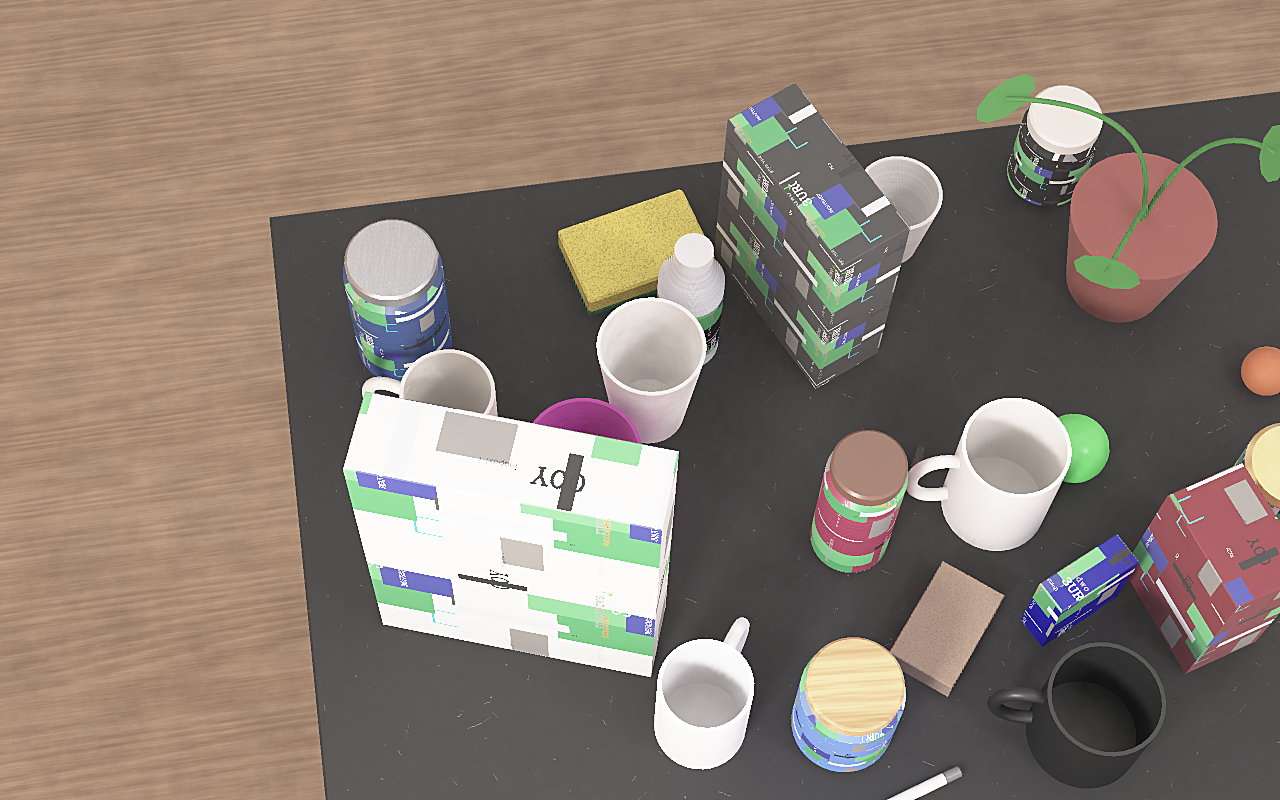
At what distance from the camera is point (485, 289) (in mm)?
1779

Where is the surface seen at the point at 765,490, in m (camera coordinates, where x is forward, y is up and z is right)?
(1.705, -0.072, 0.100)

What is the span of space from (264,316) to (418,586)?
1077mm

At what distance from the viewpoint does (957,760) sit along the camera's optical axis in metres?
1.613

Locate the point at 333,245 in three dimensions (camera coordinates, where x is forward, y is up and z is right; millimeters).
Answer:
(1794, 129, -256)

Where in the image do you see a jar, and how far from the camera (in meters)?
[1054, 147], 1.743 meters

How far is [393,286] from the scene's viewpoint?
5.295 ft

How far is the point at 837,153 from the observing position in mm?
1602

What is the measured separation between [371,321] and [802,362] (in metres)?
0.352

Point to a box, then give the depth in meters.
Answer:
(513, 531), 1.422 meters

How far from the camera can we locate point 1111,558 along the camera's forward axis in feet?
5.250

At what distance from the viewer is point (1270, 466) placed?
160.2cm

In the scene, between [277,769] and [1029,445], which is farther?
[277,769]

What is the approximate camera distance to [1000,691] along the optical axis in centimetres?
156.9

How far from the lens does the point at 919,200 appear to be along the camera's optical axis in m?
1.778

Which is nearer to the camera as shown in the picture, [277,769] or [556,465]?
[556,465]

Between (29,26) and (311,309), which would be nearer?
(311,309)

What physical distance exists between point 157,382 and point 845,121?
2.977 ft

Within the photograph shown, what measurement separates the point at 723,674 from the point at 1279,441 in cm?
45.2
